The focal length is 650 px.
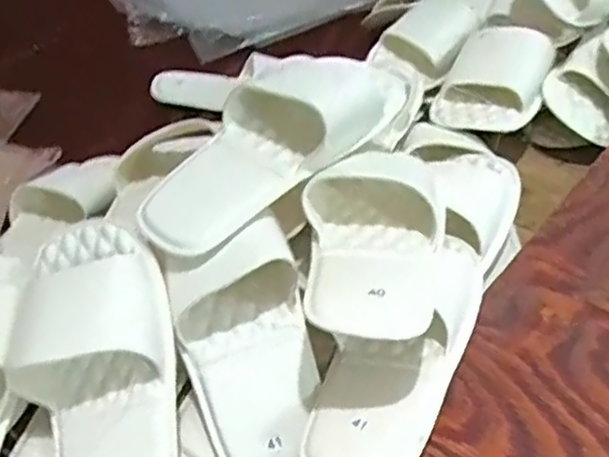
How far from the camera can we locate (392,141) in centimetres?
61.4

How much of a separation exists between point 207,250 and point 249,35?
1.890ft

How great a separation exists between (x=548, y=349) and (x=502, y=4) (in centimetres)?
47.9

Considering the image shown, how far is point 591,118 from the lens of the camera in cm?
69.6

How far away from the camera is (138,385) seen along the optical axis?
430 millimetres

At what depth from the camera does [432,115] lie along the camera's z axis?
717 mm

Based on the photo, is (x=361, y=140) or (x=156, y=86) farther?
(x=156, y=86)

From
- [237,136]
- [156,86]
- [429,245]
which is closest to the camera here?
[429,245]

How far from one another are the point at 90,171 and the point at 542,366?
17.79 inches

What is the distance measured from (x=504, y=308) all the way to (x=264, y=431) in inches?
7.67

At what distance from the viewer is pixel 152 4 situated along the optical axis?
1.11 meters

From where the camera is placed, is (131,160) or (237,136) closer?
(237,136)

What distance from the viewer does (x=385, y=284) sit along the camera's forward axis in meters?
0.41

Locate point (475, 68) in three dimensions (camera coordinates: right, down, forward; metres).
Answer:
(0.194, -0.182, 0.735)

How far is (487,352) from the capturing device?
44.7cm

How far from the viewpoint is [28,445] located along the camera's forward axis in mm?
452

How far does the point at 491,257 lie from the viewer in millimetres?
524

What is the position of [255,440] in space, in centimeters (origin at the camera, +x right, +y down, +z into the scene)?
(-3.2, 13.9, 42.6)

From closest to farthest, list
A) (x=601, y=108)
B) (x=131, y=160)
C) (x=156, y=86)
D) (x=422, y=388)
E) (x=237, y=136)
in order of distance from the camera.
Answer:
(x=422, y=388) < (x=237, y=136) < (x=131, y=160) < (x=601, y=108) < (x=156, y=86)

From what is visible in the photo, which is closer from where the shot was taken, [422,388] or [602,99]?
[422,388]

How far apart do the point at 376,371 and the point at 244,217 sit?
13.9 cm

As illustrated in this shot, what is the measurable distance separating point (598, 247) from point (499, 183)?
9.4 centimetres

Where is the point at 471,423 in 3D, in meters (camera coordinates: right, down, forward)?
(0.105, 0.122, 0.406)
